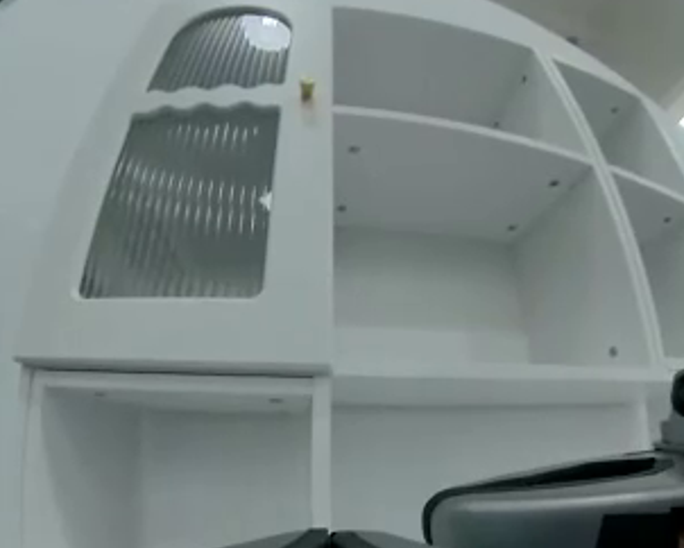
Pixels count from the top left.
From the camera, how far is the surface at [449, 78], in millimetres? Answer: 678 millimetres.
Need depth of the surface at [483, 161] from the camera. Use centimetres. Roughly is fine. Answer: 49 centimetres.
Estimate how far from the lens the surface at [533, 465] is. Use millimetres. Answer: 475 millimetres.
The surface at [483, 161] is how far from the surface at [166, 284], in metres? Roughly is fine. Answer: 0.44 metres.
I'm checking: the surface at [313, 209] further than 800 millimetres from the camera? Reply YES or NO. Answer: NO.
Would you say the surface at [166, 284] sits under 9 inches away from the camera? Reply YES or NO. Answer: NO.
